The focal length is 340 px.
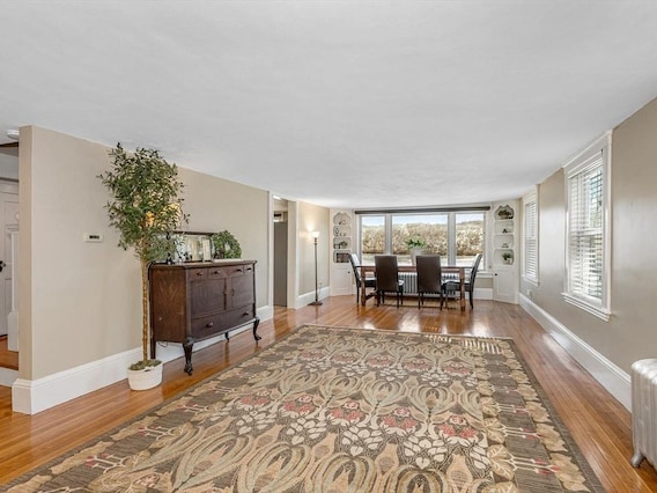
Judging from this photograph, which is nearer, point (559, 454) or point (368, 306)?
point (559, 454)

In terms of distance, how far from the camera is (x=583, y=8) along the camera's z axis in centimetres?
137

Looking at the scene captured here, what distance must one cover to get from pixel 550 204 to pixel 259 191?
4.47 metres

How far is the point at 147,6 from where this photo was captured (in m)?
1.42

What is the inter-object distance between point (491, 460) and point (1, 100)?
12.6 feet

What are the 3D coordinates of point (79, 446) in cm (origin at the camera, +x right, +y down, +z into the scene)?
(-160, 129, 229)

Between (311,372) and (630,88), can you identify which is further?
(311,372)

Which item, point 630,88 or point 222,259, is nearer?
point 630,88

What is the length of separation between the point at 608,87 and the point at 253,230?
4.67m

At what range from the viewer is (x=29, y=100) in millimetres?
2349

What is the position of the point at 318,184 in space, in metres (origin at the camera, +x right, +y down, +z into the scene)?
(-0.15, -0.99, 5.49)

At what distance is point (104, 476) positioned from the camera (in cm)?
197

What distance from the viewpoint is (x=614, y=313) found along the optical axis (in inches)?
112

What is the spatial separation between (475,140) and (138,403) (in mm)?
3745

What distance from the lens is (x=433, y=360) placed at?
3753mm

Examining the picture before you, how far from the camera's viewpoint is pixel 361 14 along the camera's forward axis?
1.43m

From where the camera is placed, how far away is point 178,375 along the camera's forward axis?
11.6ft

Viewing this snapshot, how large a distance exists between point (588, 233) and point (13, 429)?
526 cm

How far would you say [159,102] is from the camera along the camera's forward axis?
7.80 feet

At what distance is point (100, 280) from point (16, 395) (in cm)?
104

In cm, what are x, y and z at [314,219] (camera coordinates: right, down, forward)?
(-32, -64, 805)

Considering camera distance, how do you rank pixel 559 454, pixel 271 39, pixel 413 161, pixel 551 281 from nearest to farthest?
1. pixel 271 39
2. pixel 559 454
3. pixel 413 161
4. pixel 551 281

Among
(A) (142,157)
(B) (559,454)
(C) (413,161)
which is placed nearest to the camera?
(B) (559,454)
